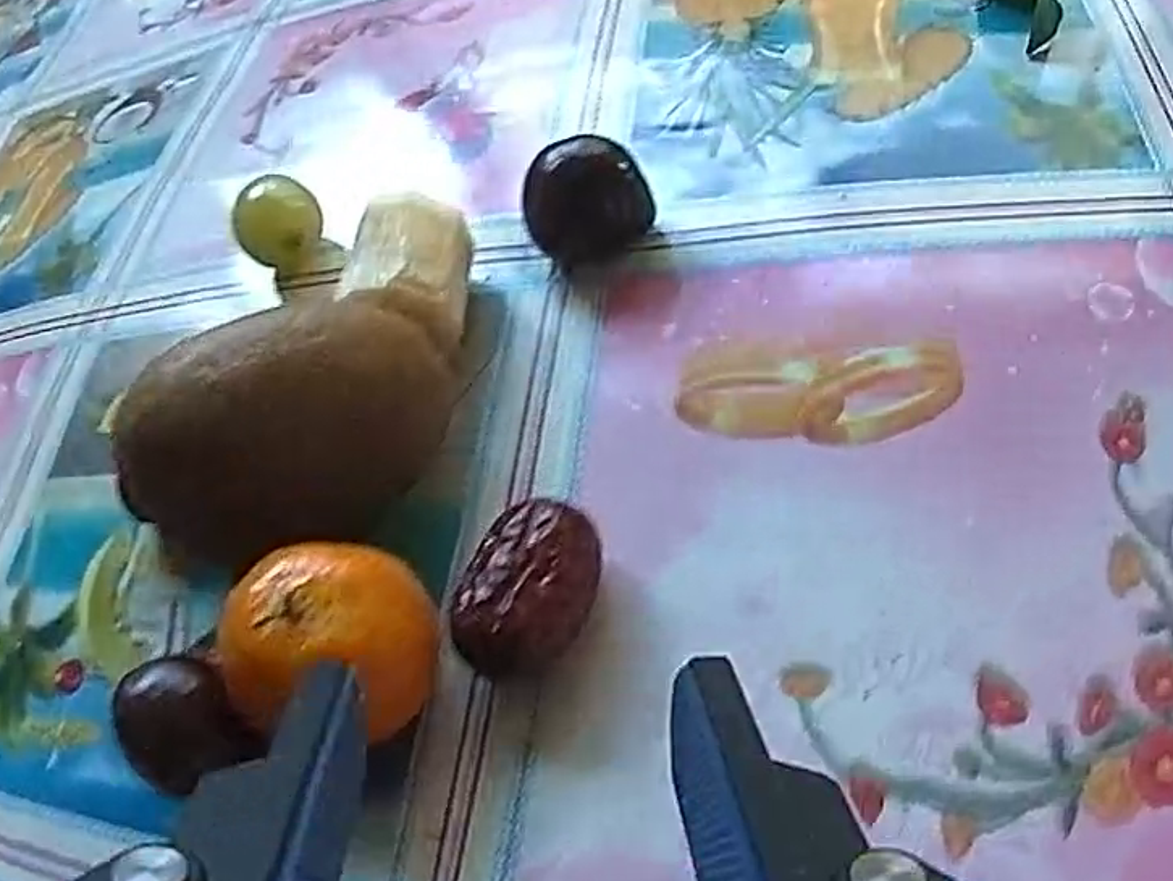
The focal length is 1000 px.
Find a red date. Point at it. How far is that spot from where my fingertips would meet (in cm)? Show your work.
Where the fingertips would meet: at (520, 713), depth ≈ 12.9 cm
Red date: at (524, 590), depth ≈ 15.4 cm
Forward = object depth − fingertip depth = 15.4 − 12.9 = 2.5 cm
Right of the fingertips ≈ 0.1 cm
Down from the fingertips ≈ -1.3 cm
Straight-line distance = √(forward² + right² + down²) = √(2.5² + 0.1² + (-1.3)²) = 2.8 cm
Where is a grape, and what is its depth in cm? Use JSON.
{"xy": [273, 215], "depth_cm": 23.4}
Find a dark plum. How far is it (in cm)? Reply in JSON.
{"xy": [178, 715], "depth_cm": 15.6}
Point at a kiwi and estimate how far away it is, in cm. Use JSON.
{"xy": [278, 414], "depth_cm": 16.5}
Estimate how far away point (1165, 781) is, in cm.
11.7
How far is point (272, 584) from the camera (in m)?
0.153
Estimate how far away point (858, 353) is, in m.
0.177
